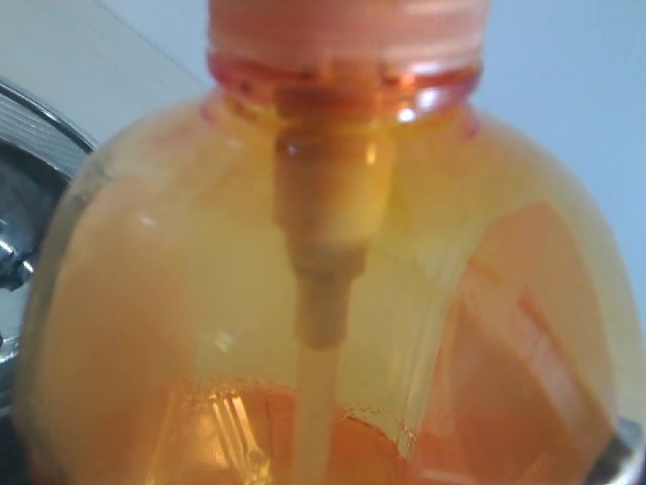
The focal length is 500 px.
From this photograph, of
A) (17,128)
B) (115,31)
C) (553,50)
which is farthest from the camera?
(115,31)

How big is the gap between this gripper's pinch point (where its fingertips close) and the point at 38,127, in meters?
0.19

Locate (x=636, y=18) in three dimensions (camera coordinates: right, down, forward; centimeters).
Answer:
(24.6, -15.8, 39.2)

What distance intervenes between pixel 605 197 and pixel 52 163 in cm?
43.6

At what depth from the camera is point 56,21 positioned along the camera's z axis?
0.45 metres

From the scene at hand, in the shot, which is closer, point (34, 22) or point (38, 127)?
point (38, 127)

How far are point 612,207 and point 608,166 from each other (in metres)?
0.04

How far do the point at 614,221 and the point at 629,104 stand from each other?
0.346 feet

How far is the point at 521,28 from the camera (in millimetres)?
417

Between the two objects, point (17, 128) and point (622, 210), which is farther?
point (622, 210)

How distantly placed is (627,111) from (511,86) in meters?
0.10

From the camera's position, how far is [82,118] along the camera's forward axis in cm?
36.5

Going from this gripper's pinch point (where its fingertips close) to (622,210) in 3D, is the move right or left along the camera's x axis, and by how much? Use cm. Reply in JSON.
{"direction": "right", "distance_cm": 27.0}

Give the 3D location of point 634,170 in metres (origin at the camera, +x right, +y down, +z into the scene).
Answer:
(0.270, -0.044, 0.433)

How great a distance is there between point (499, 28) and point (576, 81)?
0.08m

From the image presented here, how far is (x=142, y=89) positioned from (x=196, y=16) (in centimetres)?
10.5

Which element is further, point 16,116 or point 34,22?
point 34,22

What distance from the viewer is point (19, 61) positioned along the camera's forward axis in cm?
37.2

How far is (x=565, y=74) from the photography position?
42.0cm

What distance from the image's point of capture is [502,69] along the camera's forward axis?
1.421 ft

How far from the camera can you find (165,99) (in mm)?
454

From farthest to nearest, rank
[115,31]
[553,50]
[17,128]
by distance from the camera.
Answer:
[115,31] > [553,50] > [17,128]

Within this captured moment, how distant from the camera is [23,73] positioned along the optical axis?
36.4 cm

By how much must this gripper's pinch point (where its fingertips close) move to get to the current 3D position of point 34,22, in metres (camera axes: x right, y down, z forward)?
(-0.241, -0.199, 0.303)

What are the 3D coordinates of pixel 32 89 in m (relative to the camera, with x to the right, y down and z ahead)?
(-0.205, -0.093, 0.357)

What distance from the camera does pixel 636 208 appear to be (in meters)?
0.45
